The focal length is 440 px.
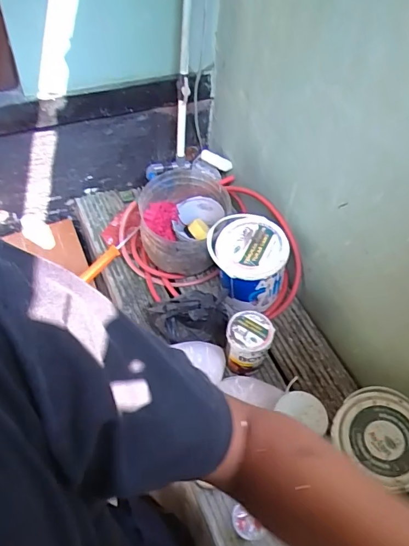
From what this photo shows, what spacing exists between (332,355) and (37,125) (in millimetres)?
1008

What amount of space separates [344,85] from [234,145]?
496 millimetres

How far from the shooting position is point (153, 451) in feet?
0.854

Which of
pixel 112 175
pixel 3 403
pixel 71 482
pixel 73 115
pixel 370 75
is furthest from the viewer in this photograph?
pixel 112 175

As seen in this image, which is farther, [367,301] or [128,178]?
[128,178]

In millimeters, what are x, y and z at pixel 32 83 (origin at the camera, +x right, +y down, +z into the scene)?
(-448, -493, 1140)

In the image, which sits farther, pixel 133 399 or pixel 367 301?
pixel 367 301

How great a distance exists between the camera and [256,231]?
117.3cm

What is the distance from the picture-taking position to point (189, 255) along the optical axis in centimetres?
120.1

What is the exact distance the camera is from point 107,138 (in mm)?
1361

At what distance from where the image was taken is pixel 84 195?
1.441 m

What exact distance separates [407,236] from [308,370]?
50.6cm

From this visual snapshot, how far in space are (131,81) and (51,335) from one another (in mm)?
1154

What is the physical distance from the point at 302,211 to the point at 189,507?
895mm

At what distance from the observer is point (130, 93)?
4.067 ft

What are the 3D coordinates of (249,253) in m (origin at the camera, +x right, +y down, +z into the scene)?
(0.116, -0.051, 1.140)

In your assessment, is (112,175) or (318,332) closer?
(318,332)

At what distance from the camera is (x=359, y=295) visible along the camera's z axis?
40.69 inches

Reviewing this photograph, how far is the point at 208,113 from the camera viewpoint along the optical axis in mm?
1468

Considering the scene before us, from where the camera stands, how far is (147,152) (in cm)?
146.3

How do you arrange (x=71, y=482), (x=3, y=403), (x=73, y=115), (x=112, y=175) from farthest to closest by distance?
1. (x=112, y=175)
2. (x=73, y=115)
3. (x=71, y=482)
4. (x=3, y=403)

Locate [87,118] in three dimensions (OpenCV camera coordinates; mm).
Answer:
(-333, -439, 1246)

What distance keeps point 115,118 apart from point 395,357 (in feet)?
3.298
